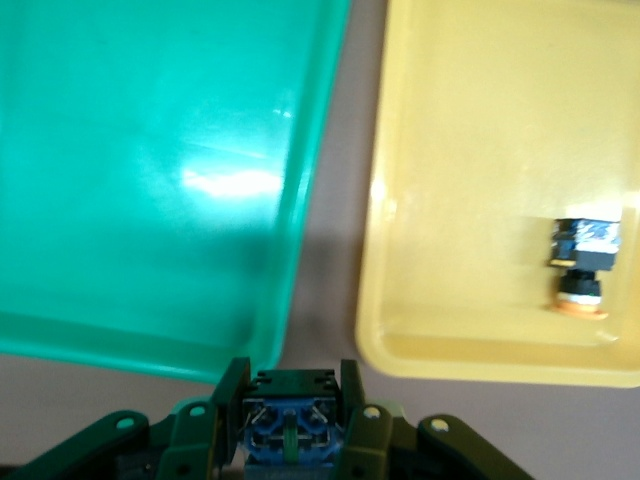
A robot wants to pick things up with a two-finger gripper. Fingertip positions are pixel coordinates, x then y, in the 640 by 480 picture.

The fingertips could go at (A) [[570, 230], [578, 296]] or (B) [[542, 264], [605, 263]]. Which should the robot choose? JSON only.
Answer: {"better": "B", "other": "too_narrow"}

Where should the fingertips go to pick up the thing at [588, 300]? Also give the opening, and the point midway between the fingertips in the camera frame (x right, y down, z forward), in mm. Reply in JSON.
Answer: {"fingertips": [[558, 214], [570, 320]], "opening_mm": 90, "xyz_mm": [201, 22, 319]}

